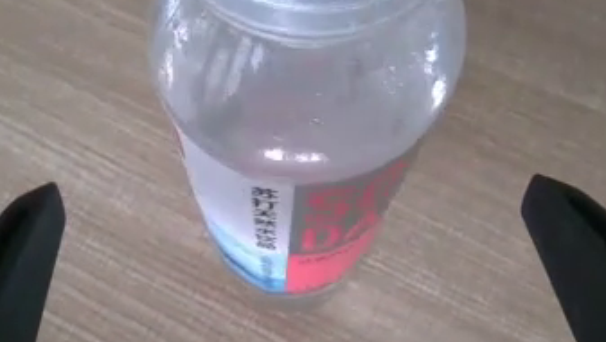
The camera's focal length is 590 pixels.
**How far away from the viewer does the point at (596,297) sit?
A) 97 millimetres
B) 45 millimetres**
A

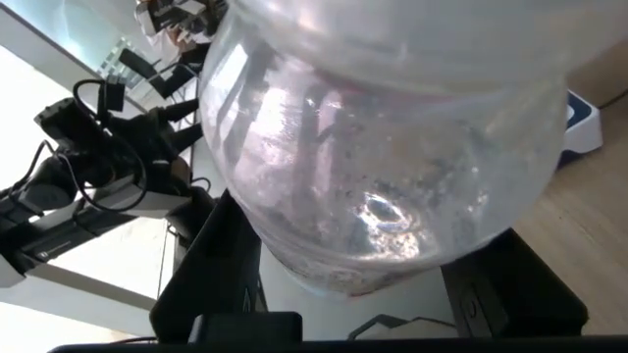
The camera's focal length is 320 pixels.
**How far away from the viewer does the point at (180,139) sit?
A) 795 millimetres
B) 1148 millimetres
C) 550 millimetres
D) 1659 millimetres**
C

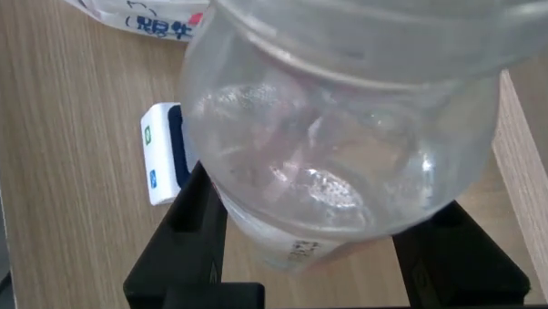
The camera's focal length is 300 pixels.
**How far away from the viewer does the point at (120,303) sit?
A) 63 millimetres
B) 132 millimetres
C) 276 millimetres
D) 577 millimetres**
C

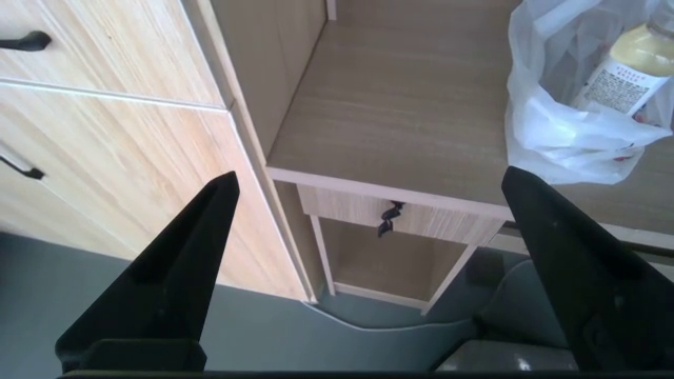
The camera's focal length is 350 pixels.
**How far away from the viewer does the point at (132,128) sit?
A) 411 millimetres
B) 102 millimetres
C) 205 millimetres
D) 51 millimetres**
A

